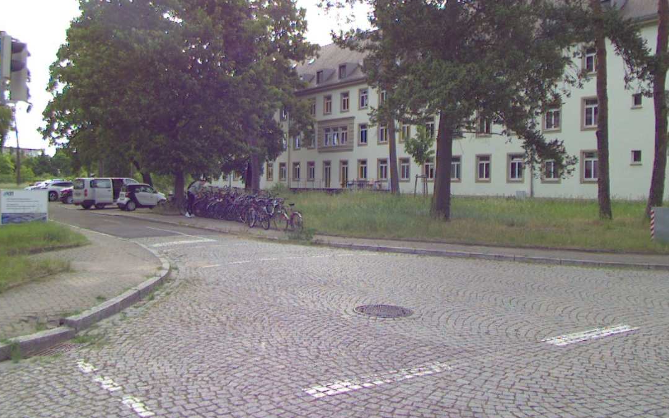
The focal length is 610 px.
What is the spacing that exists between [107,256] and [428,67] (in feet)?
33.2

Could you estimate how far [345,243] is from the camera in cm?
1539

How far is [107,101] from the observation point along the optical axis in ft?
83.0

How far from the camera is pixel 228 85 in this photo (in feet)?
88.3

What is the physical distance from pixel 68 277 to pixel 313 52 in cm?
5739

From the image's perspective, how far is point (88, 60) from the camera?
85.1 feet

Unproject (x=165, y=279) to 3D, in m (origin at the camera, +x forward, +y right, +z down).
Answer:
(9.91, -2.82, 1.13)

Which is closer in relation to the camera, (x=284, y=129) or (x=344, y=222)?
(x=344, y=222)

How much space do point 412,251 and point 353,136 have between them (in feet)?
164

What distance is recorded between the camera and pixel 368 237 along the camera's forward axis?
16146 millimetres

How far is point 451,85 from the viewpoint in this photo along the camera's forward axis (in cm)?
1596

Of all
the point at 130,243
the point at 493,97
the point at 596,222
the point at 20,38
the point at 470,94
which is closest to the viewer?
the point at 20,38

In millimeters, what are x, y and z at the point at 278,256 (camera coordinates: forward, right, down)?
(12323, -1155, 912)

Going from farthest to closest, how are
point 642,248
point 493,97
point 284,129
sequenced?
point 284,129 > point 493,97 > point 642,248

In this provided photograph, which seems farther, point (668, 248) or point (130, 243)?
point (668, 248)

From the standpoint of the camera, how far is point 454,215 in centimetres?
2243

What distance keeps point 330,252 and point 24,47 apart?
7.14m

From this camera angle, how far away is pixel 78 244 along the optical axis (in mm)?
13595

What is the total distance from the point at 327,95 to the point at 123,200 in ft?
118

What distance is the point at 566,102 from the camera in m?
44.8

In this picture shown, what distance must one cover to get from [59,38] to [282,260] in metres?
51.4

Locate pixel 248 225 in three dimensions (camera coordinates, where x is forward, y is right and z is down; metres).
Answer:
(19.89, -2.86, 0.51)

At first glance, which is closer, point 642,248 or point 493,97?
point 642,248
